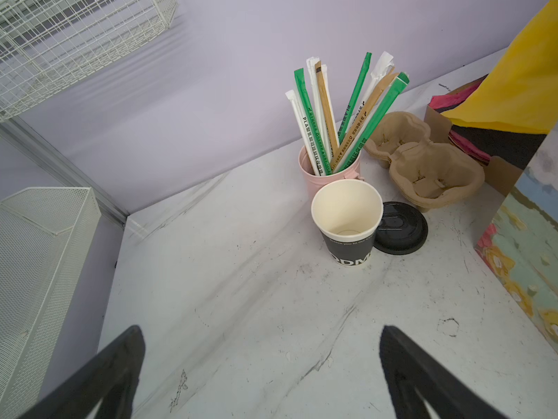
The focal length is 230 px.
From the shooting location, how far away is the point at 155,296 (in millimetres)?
446

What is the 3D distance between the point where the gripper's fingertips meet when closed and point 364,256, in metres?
0.282

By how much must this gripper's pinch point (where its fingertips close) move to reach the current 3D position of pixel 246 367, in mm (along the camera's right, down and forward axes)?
(-41, 161, 242)

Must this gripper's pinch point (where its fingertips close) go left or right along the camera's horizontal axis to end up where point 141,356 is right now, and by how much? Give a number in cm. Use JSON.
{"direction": "left", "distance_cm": 4.8}

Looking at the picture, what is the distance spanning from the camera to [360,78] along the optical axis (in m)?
0.330

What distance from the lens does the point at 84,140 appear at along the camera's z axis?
497 millimetres

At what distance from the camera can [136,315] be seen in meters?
0.435

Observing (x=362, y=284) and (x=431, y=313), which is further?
(x=362, y=284)

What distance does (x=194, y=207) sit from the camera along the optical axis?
56.2 centimetres

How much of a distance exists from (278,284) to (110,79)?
18.89 inches

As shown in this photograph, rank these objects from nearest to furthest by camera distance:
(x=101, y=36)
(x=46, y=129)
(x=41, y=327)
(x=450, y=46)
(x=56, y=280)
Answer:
(x=41, y=327), (x=56, y=280), (x=101, y=36), (x=46, y=129), (x=450, y=46)

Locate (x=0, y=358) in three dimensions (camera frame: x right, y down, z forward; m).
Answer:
(-0.382, 0.191, 0.300)

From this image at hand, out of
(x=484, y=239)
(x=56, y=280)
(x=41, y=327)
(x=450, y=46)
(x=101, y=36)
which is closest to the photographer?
(x=41, y=327)

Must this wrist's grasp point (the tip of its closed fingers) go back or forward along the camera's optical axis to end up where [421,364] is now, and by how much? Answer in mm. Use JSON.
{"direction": "back", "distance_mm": 19}

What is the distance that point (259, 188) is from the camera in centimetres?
53.5

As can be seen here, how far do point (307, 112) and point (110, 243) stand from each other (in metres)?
0.565

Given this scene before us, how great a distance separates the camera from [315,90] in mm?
357

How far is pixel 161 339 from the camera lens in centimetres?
39.4

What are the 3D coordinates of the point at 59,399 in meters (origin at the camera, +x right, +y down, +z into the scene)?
(-0.057, 0.046, 0.058)

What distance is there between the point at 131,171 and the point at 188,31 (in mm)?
341

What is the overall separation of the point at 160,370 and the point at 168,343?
36 millimetres

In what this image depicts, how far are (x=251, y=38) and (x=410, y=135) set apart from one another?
346 millimetres

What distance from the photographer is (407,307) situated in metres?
0.326

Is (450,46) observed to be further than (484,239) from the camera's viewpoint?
Yes

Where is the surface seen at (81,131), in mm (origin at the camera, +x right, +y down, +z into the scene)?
(-430, -158, 483)

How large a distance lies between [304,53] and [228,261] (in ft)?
1.396
